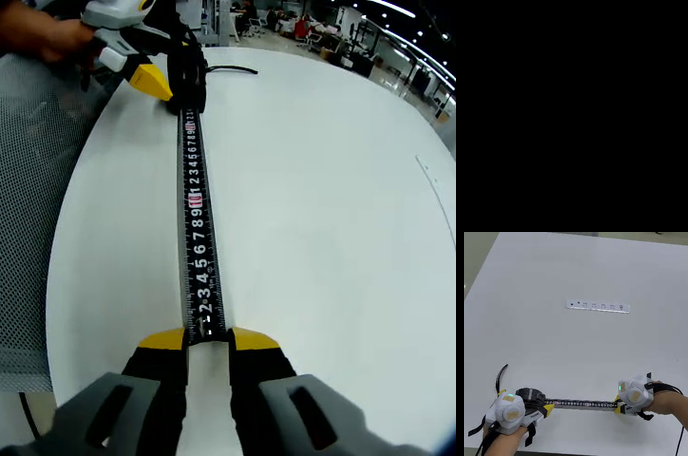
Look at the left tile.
Prompt: How much is the distance from the numbered blade at 195,203 to point 230,201, in meters?
Response: 0.035 m.

Prompt: Which is at less depth: point 203,376 or the case at 189,71?
Response: Point 203,376.

Prompt: is the camera less than 0.3 m away from the numbered blade at 195,203
True or false?
Response: True.

Prompt: Point 369,156 further away than point 297,188? True or false?
Response: True.

